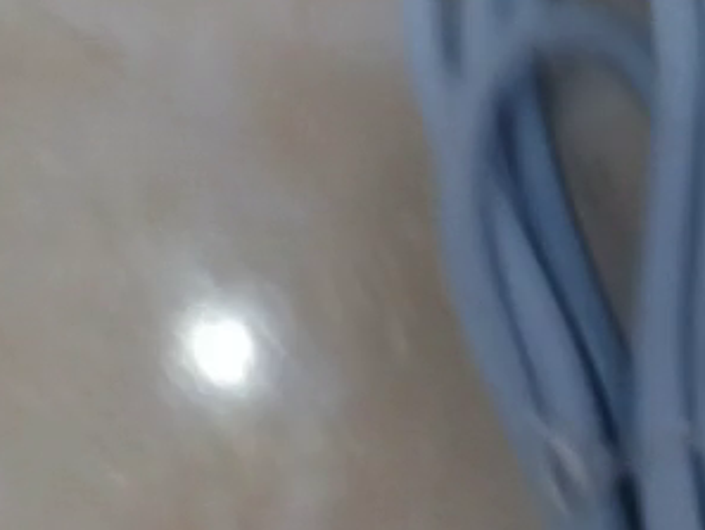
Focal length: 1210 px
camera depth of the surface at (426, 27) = 20 centimetres
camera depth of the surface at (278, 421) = 19 centimetres
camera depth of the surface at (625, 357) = 17 centimetres
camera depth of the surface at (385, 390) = 19 centimetres
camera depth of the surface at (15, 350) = 20 centimetres
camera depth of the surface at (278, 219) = 19 centimetres
